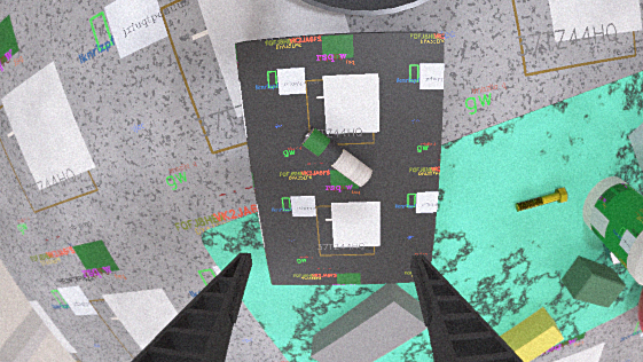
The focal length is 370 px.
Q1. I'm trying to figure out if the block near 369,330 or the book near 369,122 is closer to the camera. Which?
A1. the book

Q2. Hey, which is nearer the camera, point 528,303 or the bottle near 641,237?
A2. the bottle near 641,237

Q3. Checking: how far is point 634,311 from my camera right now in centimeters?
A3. 34.1 cm

